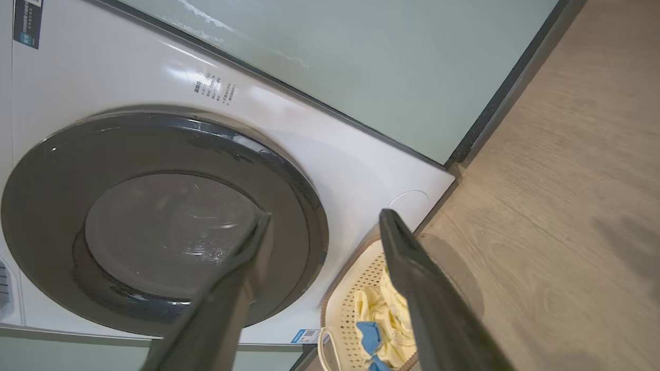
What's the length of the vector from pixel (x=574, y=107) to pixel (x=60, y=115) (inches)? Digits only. 29.1
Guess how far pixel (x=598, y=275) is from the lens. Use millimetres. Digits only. 326
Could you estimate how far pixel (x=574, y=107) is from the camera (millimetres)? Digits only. 411
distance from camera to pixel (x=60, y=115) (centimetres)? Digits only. 29.0
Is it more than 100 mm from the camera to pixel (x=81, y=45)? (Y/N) Y
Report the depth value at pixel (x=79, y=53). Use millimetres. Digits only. 266
